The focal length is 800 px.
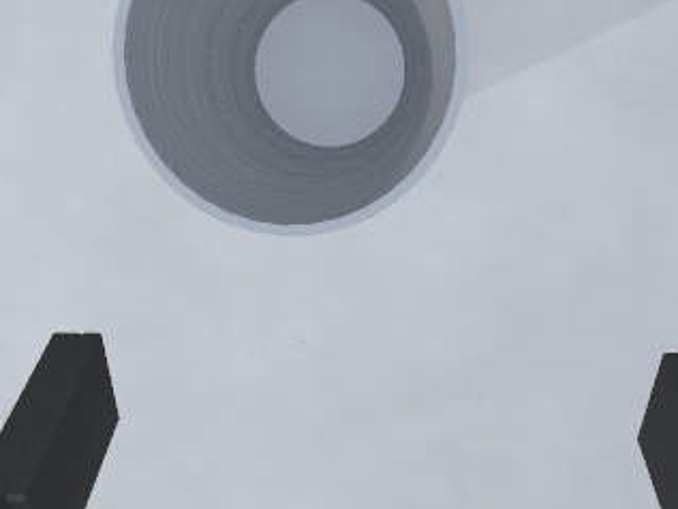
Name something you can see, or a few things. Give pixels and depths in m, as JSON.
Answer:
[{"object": "cup", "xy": [289, 52], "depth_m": 0.301}]

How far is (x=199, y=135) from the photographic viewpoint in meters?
0.237

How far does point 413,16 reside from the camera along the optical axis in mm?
246

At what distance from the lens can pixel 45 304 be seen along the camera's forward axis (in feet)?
1.096

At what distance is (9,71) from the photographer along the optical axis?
31.6 centimetres

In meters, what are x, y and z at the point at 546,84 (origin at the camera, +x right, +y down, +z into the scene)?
(0.078, -0.064, 0.299)

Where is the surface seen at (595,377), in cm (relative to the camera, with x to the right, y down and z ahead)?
(10.2, 4.9, 32.0)

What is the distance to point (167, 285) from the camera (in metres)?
0.328

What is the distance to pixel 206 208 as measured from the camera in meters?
0.208

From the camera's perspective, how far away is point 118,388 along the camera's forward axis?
33.9 cm

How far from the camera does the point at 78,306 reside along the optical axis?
333 millimetres
